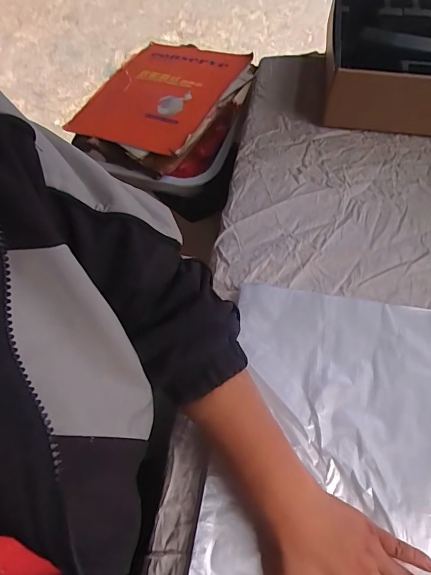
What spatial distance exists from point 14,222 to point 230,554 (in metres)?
0.311

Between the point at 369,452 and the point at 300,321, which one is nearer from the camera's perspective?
the point at 369,452

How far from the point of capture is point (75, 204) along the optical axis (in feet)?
0.778

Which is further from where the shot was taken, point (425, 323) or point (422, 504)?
point (425, 323)

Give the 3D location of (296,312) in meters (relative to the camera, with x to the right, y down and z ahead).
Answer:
(0.092, 0.028, 0.444)

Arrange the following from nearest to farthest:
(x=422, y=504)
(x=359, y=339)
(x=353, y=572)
(x=353, y=572), (x=422, y=504), (x=359, y=339)

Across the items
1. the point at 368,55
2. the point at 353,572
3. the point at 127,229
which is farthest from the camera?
the point at 368,55

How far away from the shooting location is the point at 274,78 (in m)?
0.694

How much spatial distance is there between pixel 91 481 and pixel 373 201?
1.577ft

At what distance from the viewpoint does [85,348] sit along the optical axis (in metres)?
0.242

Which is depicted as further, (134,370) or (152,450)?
(152,450)

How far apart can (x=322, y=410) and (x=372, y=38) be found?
62.0cm

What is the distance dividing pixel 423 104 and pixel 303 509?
0.558 meters

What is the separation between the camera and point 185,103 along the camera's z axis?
69.8 centimetres

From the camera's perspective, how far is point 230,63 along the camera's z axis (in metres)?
0.754

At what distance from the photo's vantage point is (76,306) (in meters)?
0.231

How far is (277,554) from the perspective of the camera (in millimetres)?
308

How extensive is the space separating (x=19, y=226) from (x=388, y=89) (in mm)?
546

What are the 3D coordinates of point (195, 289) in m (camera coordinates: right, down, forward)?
(-0.016, 0.002, 0.316)

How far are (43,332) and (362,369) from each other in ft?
1.053

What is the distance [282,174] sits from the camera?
0.570 metres

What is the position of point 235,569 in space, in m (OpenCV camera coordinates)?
(0.016, 0.234, 0.325)

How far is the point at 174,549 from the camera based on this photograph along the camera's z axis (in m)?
0.342
